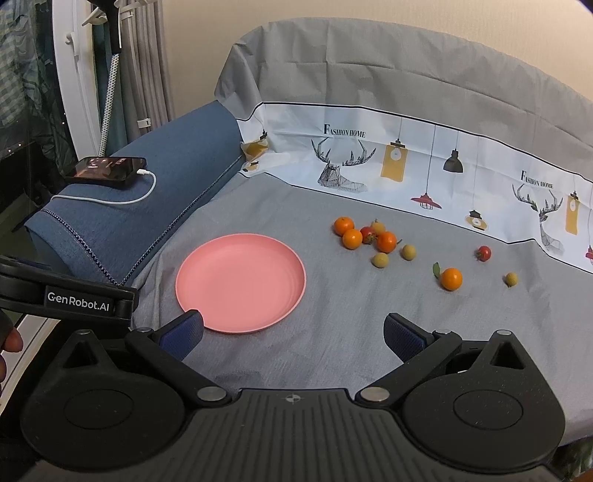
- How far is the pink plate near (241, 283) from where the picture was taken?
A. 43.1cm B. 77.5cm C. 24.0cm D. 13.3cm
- A. 43.1cm
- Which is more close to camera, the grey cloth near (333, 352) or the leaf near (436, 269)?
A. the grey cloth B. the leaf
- A. the grey cloth
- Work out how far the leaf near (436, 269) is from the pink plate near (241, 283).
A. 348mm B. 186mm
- A. 348mm
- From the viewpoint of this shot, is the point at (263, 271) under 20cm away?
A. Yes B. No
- B. No
